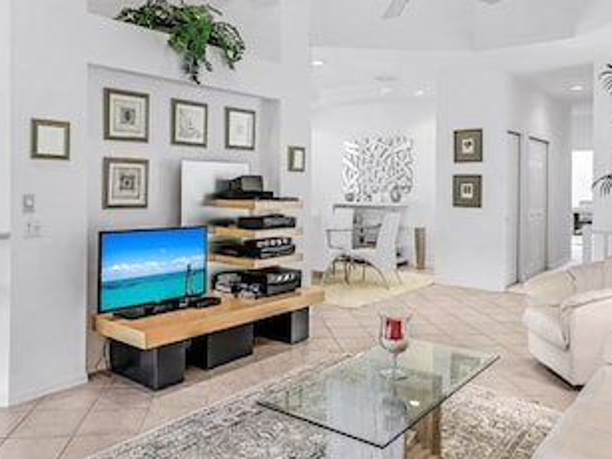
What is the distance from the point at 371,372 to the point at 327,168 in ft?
23.0

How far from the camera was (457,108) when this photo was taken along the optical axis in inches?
260

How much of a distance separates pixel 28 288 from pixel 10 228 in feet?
1.22

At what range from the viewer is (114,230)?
11.1 feet

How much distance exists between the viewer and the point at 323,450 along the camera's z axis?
253 centimetres

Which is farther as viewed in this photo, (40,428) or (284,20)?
(284,20)

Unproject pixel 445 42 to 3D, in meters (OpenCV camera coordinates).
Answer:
(1.58, -2.15, 5.77)

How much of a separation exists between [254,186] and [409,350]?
1821mm

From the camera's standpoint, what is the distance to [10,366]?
117 inches

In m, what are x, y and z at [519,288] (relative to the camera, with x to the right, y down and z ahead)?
(2.63, 0.70, 6.58)

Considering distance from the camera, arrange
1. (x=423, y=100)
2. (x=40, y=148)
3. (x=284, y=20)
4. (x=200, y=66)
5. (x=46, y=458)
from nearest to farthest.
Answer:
(x=46, y=458)
(x=40, y=148)
(x=200, y=66)
(x=284, y=20)
(x=423, y=100)

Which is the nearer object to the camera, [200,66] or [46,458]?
[46,458]

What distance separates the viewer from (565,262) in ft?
28.7

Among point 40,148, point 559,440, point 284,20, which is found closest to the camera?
point 559,440

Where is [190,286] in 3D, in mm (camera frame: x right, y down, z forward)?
(-843, 391, 3723)

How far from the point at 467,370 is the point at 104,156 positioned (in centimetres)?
260

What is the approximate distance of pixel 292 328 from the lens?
13.9 feet

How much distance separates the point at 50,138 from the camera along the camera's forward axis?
303 cm

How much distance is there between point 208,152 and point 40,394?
204cm

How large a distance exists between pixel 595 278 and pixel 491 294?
2344 mm

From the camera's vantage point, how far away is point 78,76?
10.2ft

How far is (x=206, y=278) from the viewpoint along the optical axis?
3951mm

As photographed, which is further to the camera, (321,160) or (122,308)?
(321,160)
